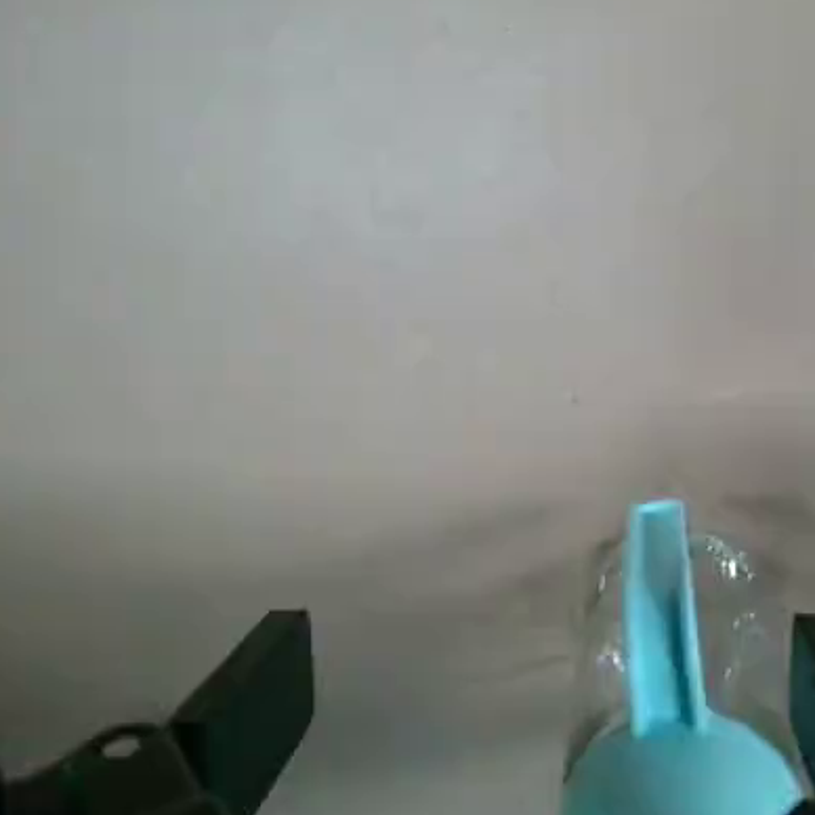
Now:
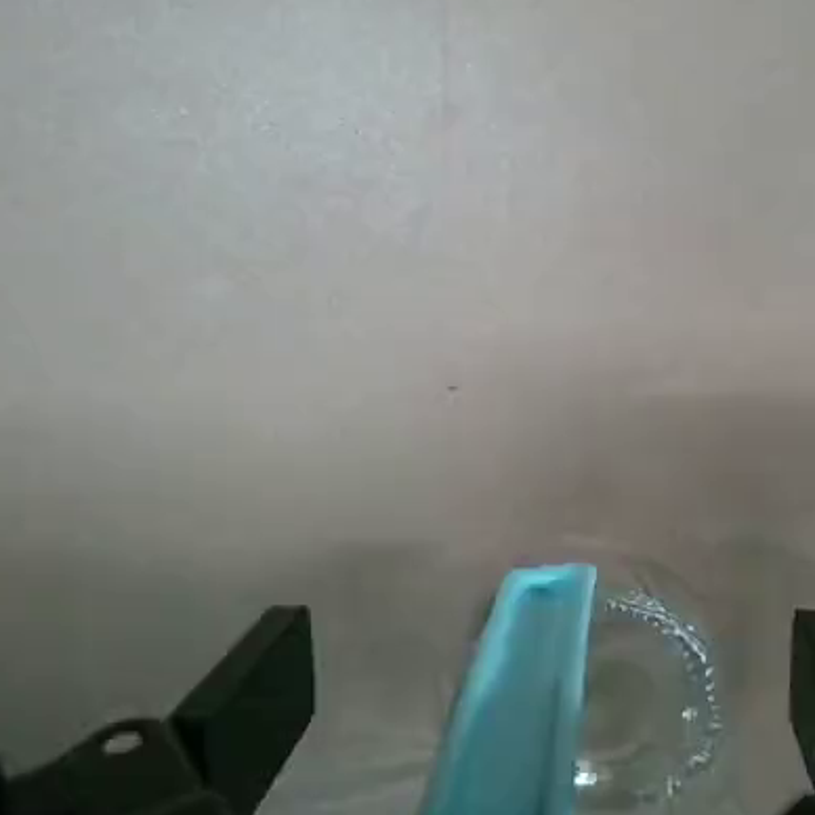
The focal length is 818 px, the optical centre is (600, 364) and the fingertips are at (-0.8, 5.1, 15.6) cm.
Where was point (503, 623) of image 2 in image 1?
[626, 537]
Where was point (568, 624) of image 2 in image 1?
[674, 542]
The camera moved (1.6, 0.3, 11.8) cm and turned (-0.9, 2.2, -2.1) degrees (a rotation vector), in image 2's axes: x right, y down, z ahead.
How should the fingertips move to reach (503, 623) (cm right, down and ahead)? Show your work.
In image 1: (626, 537)
Lens distortion: small
Corrected for the turn = (626, 537) rotated by (0.9, -2.2, 2.1) degrees = (588, 524)
Shift in y = 524 - 623 = -99 px
Pixels from centre = 524 - 364 = 160 px
Depth = (focal length * move down - pixels from centre * move ahead) / shift = (818 * 0.3 - 160 * 11.8) / (-99) = (245.4 - 1888) / (-99) = -1642.6 / (-99) = 16.6 cm
Right of the camera = (x - centre x) * depth / focal length = (503 - 600) * 16.6 / 818 = -2.0 cm
Down from the camera = (y - centre y) * depth / focal length = (623 - 364) * 16.6 / 818 = 5.3 cm
Offset = (right, down, depth) - fingertips = (-2.0, 5.3, 16.6) - (-0.8, 5.1, 15.6) = (-1.2, 0.2, 1.0) cm
Between the fingers? maybe
